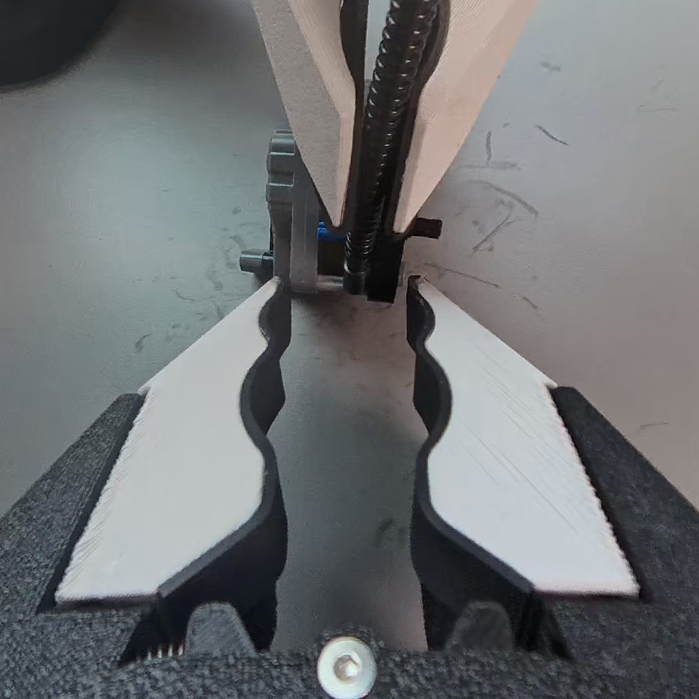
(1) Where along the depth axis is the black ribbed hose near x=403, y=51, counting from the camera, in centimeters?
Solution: 9 centimeters.
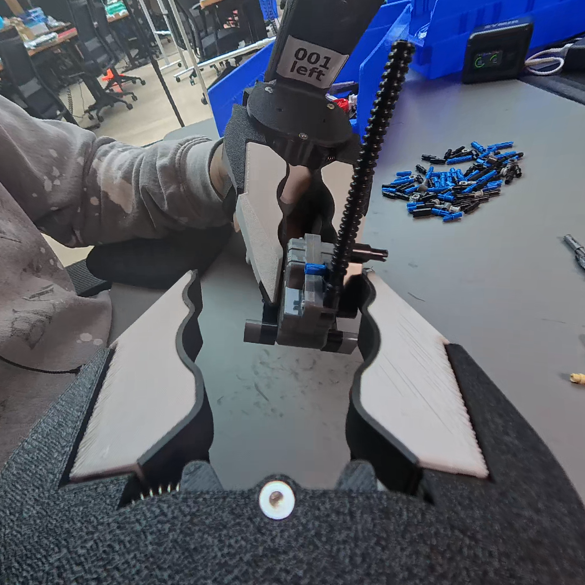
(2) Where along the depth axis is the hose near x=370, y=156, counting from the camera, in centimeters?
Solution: 10 centimeters.
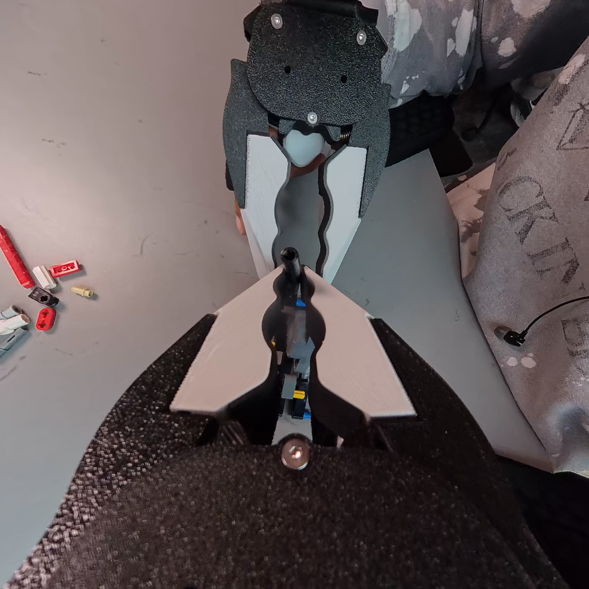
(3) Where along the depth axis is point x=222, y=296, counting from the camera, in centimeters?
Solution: 20 centimeters.
